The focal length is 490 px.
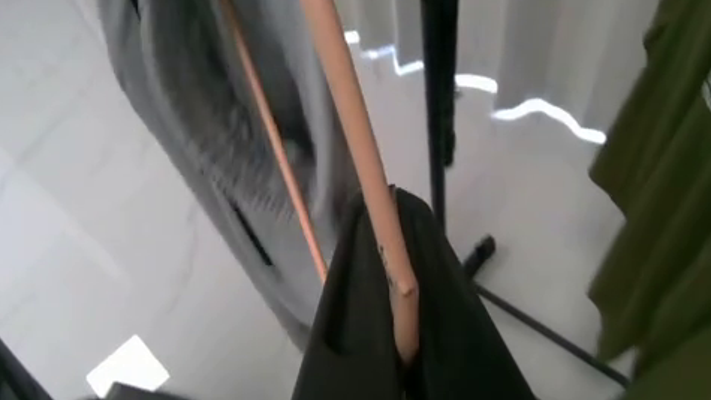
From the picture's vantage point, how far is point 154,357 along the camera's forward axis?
3.644 ft

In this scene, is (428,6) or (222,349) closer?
(428,6)

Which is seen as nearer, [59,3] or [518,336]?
[518,336]

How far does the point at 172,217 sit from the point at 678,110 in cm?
120.6

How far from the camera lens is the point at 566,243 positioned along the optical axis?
1.152 m

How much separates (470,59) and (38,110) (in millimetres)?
1554

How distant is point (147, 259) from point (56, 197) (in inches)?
18.10

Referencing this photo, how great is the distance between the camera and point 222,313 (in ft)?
3.773

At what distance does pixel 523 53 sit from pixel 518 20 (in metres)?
0.098

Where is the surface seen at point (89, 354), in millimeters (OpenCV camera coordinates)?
(-649, 375, 1138)

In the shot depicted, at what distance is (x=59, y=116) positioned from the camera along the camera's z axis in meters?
1.717

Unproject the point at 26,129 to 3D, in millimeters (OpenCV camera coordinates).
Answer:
(-1191, -255, 1707)

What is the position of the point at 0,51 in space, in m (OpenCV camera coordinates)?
(-1.551, -0.648, 2.065)

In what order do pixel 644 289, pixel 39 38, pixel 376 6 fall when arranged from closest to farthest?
pixel 644 289 < pixel 376 6 < pixel 39 38

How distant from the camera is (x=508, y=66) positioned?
134.0cm

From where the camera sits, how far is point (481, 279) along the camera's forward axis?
3.735ft

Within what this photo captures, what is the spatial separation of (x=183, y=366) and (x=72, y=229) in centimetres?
60.7

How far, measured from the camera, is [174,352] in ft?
3.642

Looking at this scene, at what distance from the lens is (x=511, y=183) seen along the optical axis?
1.285 metres

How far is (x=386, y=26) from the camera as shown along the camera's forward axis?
1591mm

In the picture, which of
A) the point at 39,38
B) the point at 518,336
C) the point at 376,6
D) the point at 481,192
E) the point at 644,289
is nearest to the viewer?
the point at 644,289

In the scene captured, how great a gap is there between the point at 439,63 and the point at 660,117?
0.857ft
